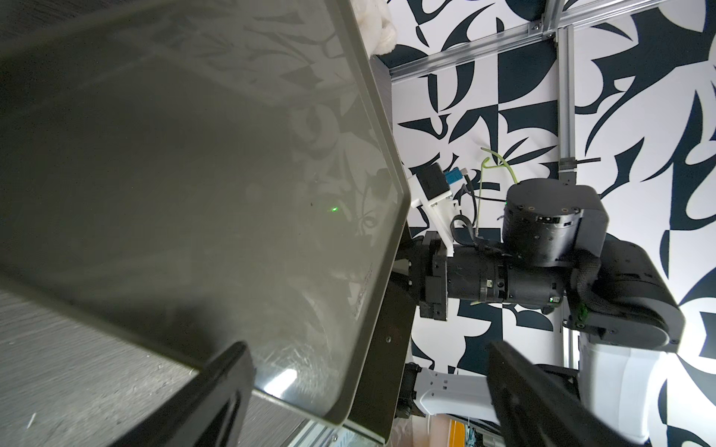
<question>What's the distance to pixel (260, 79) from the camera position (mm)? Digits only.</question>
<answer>113</answer>
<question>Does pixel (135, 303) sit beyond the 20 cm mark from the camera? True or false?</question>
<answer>false</answer>
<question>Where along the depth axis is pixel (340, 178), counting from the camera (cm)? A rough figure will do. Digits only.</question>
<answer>16</answer>
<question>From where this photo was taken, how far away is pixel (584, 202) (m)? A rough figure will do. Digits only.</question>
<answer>0.20</answer>
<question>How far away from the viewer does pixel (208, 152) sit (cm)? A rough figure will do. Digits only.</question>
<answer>9</answer>
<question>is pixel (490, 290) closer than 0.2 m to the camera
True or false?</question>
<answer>false</answer>
